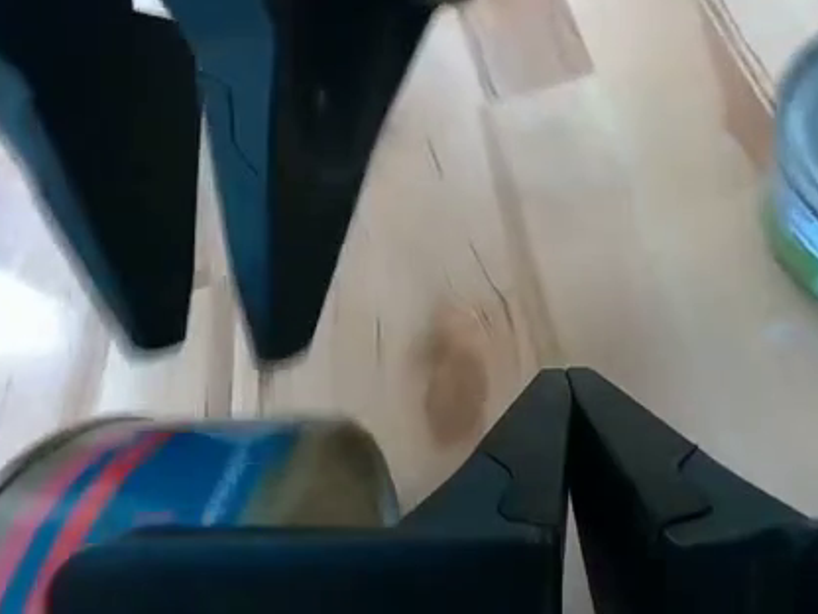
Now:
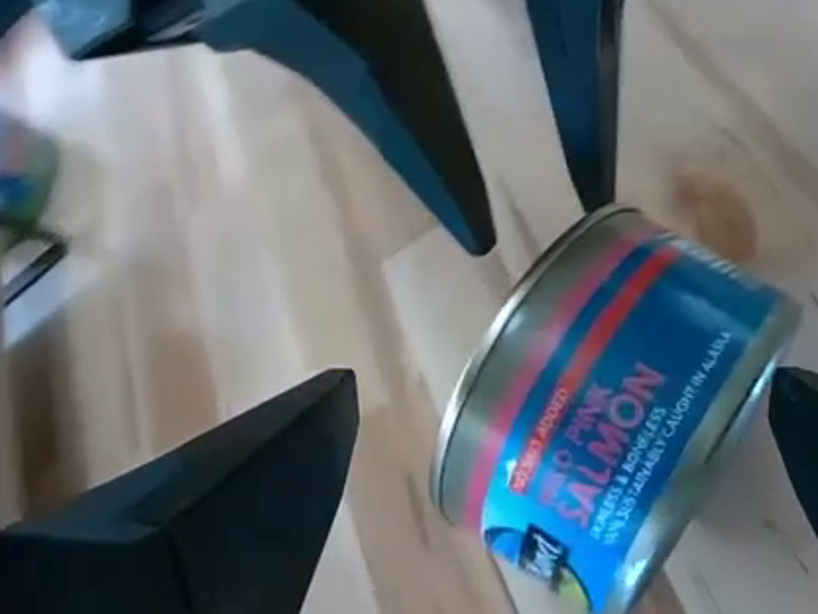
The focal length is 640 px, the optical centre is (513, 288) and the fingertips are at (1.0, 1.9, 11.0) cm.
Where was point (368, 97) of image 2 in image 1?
[29, 133]
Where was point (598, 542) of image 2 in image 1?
out of view
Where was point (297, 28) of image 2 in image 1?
out of view
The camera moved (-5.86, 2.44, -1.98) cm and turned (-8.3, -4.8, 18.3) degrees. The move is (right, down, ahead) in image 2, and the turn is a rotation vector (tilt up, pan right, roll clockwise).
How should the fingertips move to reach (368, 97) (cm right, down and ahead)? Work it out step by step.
Same point in image 1: (29, 133)
Lens distortion: small
Without the rotation = (29, 133) rotated by (8.3, 4.8, -18.3) degrees = (59, 195)
Parallax in x = 59 - 368 = -309 px
Pixels from centre = 59 - 513 = -454 px
Depth = (focal length * move right - pixels from centre * move ahead) / parallax = (640 * (-5.86) - (-454) * (-1.98)) / (-309) = (-3750.4 - 898.92) / (-309) = -4649.32 / (-309) = 15.0 cm
Right of the camera = (x - centre x) * depth / focal length = (368 - 513) * 15.0 / 640 = -3.4 cm
Down from the camera = (y - centre y) * depth / focal length = (97 - 288) * 15.0 / 640 = -4.5 cm
From the fingertips = (right, down, depth) - fingertips = (-3.4, -4.5, 15.0) - (1.0, 1.9, 11.0) = (-4.4, -6.4, 4.0) cm
If I closed now, would that point be between the fingertips? no
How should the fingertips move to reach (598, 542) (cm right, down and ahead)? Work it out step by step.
Same point in image 1: out of view, so can't triangulate
Depth by eye ≈ 10.9 cm
Right of the camera = (x - centre x) * depth / focal length = (598 - 513) * 10.9 / 640 = 1.4 cm
Down from the camera = (y - centre y) * depth / focal length = (542 - 288) * 10.9 / 640 = 4.3 cm
From the fingertips = (right, down, depth) - fingertips = (1.4, 4.3, 10.9) - (1.0, 1.9, 11.0) = (0.4, 2.4, -0.1) cm
If I closed now, would that point be between the fingertips? no
